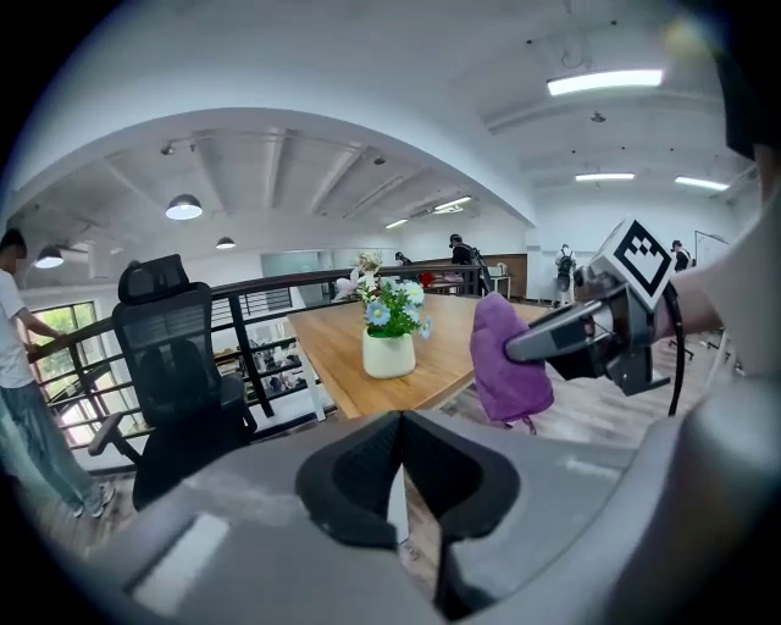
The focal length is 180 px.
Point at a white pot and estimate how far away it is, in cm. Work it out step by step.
Pixel: (386, 357)
Edge pixels: (363, 354), (414, 354)
Apparent span = 414 - 363 = 51 px
Physical span ≈ 9.5 cm
Depth = focal length × physical span / apparent span = 180 × 9.5 / 51 = 33.5 cm
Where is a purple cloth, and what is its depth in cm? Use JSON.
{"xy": [514, 391], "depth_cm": 17.1}
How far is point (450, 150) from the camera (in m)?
1.657
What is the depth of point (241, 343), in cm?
90.8
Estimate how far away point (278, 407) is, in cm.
113.3
